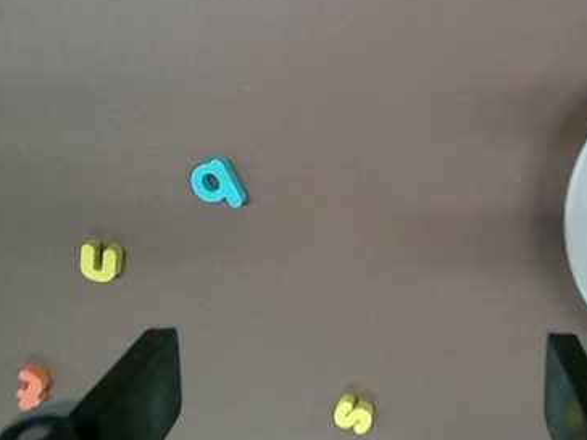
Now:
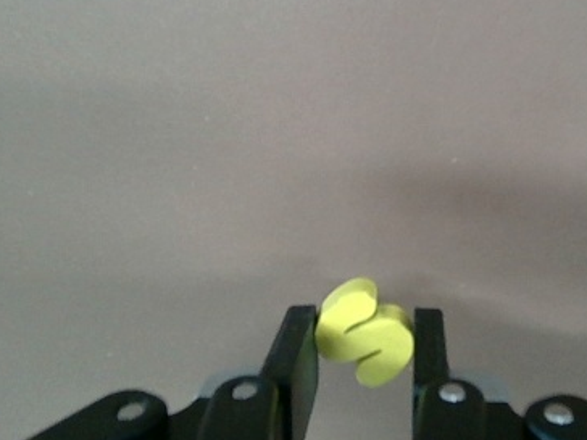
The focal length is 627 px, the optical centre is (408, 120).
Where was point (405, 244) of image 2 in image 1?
[361, 368]
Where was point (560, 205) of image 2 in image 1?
[427, 345]
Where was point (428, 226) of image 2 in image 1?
[370, 359]
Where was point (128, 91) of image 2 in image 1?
[226, 317]
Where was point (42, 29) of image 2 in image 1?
[184, 296]
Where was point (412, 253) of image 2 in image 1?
[365, 372]
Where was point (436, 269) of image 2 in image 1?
[377, 377]
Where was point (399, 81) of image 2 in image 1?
[346, 301]
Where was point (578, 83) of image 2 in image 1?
[424, 294]
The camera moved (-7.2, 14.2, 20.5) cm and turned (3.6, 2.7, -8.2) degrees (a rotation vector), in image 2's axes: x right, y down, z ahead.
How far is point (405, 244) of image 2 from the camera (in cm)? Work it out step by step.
In image 1: (361, 368)
Lens distortion: small
Corrected for the turn = (361, 368) rotated by (-3.6, -2.7, 8.2) degrees = (291, 405)
Disparity in y = 405 - 244 = 161 px
Pixels from centre = 405 - 120 = 285 px
Depth = (focal length * move down - pixels from centre * move ahead) / disparity = (627 * 14.2 - 285 * 20.5) / 161 = (8903.4 - 5842.5) / 161 = 3060.9 / 161 = 19.0 cm
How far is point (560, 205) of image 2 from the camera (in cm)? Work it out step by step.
In image 1: (427, 345)
Lens distortion: small
Corrected for the turn = (427, 345) rotated by (-3.6, -2.7, 8.2) degrees = (362, 389)
Disparity in x = 362 - 560 = -198 px
Pixels from centre = 362 - 408 = -46 px
Depth = (focal length * move right - pixels from centre * move ahead) / disparity = (627 * (-7.2) - (-46) * 20.5) / (-198) = (-4514.4 - (-943)) / (-198) = -3571.4 / (-198) = 18.0 cm
